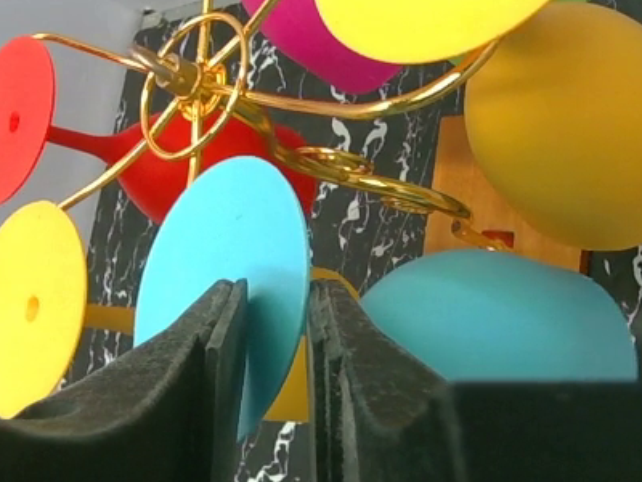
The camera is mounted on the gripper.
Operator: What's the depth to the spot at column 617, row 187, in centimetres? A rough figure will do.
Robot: Around 22 cm
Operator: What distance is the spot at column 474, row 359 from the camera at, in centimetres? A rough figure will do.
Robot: Around 17 cm
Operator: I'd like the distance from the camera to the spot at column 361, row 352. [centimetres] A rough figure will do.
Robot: Around 10 cm
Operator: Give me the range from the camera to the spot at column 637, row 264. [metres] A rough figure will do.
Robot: Around 0.42 m
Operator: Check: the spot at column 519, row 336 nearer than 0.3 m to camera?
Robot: Yes
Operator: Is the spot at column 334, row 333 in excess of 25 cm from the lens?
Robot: No
